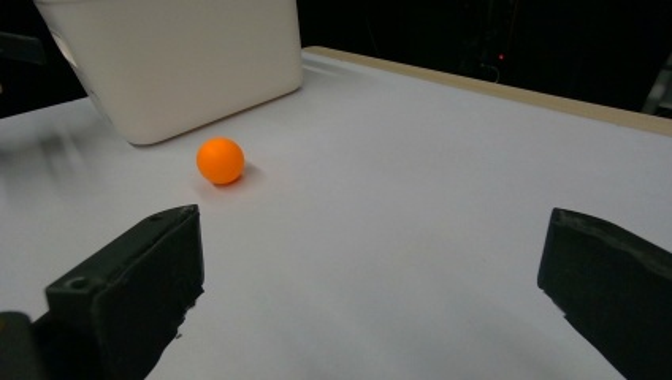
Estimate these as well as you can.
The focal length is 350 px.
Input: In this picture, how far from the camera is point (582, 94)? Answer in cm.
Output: 111.5 centimetres
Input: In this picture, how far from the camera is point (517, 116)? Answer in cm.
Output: 35.6 centimetres
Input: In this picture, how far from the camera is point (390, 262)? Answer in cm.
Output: 21.6 centimetres
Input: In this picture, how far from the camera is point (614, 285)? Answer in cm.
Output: 6.5 centimetres
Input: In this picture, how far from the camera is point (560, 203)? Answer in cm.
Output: 24.2 centimetres
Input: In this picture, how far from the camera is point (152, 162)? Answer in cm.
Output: 35.4 centimetres
